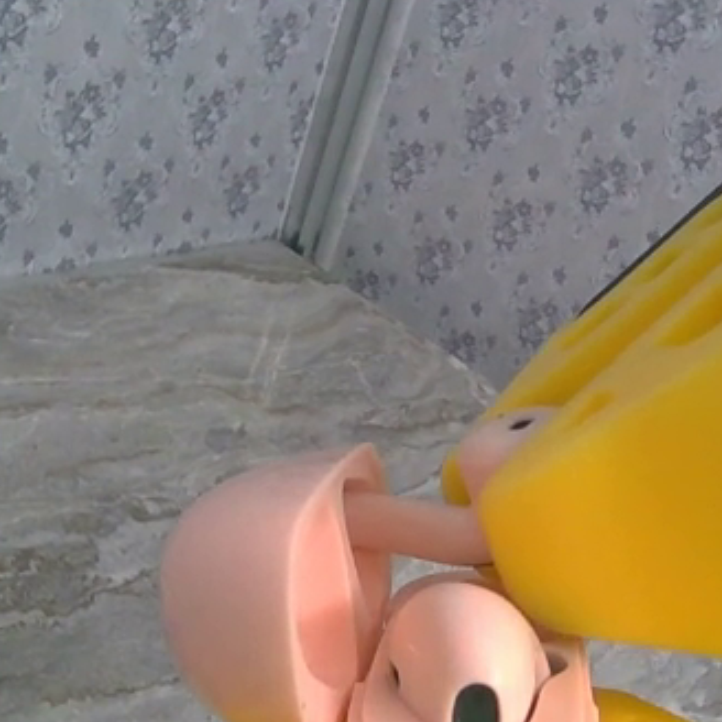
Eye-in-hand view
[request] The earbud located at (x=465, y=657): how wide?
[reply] 12mm
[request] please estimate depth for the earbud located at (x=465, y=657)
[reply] 59mm
